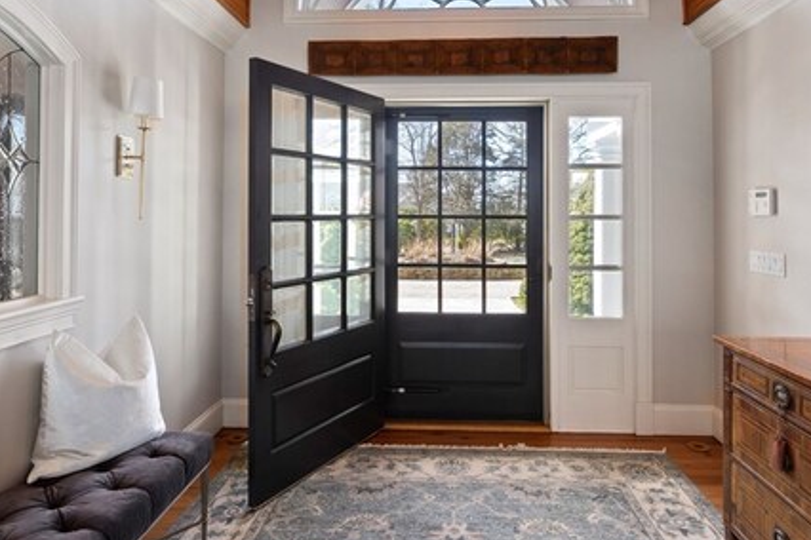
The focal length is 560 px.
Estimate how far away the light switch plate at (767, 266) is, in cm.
278.1
